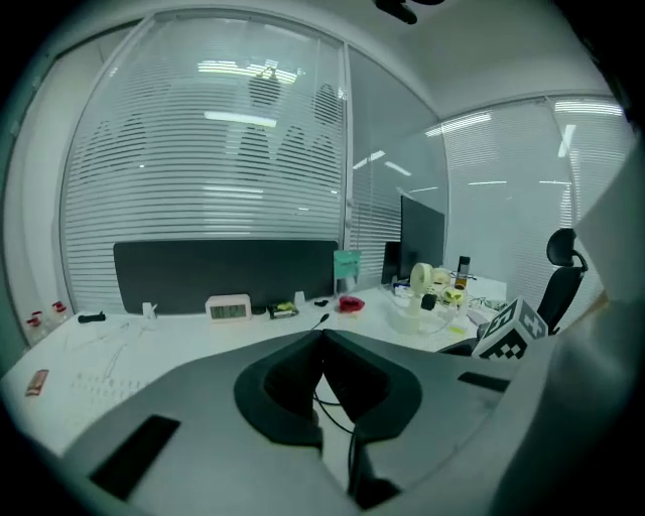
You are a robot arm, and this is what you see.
Estimate depth: the dark monitor @ (422, 237). Give it in centimetres. Digits only. 77.5
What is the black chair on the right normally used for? Sitting on
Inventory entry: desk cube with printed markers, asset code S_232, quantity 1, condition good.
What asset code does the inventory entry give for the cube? The asset code given is S_232.
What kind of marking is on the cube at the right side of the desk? Black and white square marker patterns
From where this photo was taken, how far away is the white fan @ (422, 278) in centimetres? Digits only. 38.5
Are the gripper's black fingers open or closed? The fingers look closed or nearly closed, with their tips together.
